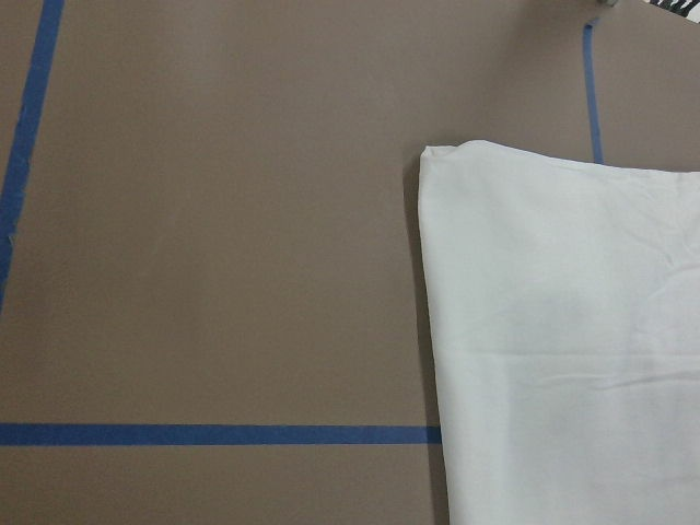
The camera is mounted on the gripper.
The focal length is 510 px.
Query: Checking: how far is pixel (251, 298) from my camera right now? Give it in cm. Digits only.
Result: 28.3
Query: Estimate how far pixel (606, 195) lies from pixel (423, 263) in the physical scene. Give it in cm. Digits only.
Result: 17.6
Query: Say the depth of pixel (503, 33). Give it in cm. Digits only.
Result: 40.8
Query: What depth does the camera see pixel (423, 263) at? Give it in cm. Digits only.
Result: 32.6
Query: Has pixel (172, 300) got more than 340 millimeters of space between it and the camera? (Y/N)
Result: N.
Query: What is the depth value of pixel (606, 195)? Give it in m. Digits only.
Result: 0.396
